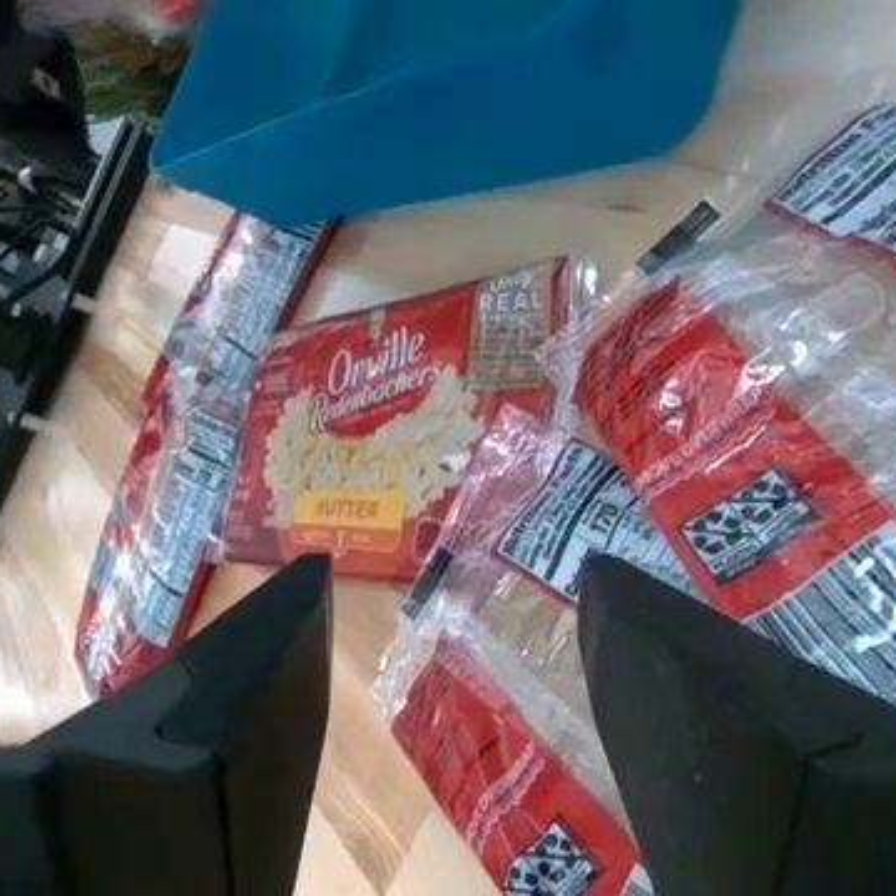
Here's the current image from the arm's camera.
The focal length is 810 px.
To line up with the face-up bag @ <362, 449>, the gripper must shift left.
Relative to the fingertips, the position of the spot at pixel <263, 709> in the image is lower.
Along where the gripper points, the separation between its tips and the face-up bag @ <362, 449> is 16.8 cm.
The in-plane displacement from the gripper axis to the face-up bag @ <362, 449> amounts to 1.7 cm left and 4.2 cm down.
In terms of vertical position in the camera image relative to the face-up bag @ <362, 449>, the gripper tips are further down.
